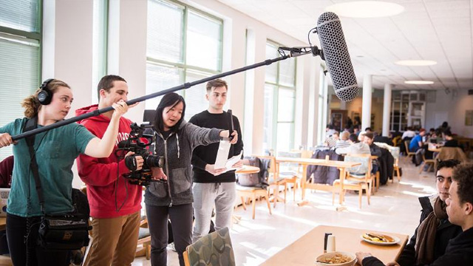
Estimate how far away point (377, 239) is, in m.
2.730
